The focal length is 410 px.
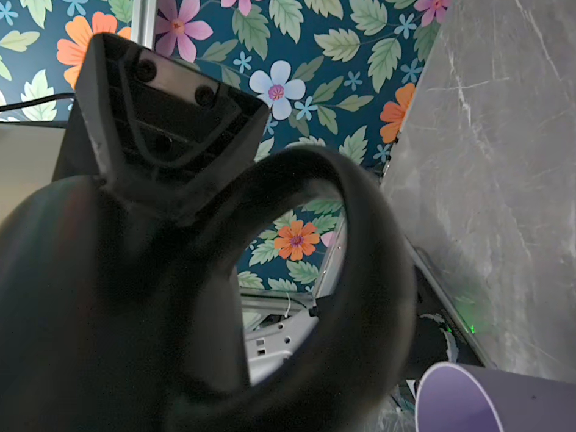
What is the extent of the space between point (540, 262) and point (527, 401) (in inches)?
5.99

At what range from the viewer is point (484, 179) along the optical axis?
46.6 cm

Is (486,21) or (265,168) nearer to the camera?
(265,168)

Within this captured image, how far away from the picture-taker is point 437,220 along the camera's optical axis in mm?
533

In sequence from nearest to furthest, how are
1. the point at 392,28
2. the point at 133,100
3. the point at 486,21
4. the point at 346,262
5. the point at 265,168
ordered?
the point at 346,262
the point at 265,168
the point at 133,100
the point at 486,21
the point at 392,28

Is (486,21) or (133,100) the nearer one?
(133,100)

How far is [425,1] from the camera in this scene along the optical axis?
605mm

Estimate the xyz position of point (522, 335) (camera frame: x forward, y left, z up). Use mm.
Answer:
(412, -210, -100)

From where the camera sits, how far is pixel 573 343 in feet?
1.204

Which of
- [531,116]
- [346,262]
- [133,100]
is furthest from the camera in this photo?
[531,116]

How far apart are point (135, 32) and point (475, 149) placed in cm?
43.7

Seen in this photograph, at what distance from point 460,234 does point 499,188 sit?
0.223 feet

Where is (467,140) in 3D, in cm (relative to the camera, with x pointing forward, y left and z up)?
(49.4, -20.2, 8.4)

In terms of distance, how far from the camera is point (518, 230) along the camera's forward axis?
1.384 ft

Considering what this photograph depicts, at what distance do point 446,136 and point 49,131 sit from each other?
474mm

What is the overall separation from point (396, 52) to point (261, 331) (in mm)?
444

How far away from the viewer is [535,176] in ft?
1.343

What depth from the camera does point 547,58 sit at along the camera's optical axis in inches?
15.91

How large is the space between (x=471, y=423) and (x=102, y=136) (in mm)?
337

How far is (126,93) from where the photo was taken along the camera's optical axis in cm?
12.8

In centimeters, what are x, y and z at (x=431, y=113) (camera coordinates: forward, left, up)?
(55.7, -18.5, 12.8)

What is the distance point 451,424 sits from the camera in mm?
335

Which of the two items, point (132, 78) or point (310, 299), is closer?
point (132, 78)
